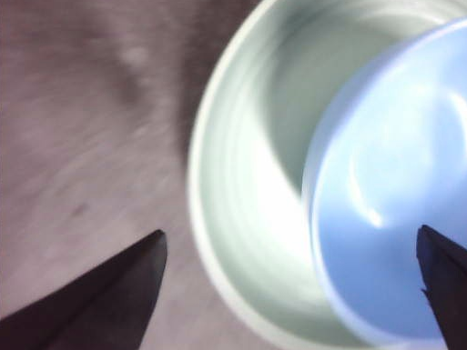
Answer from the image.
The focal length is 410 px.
1. Panning which way, right or left, would be sensible if you want the bowl at x=450, y=175 centred in the shot?
Options: left | right
right
2. Laying a cloth over one half of the frame, right or left, which half leaves the part of the bowl at x=450, y=175 uncovered?
Options: left | right
left
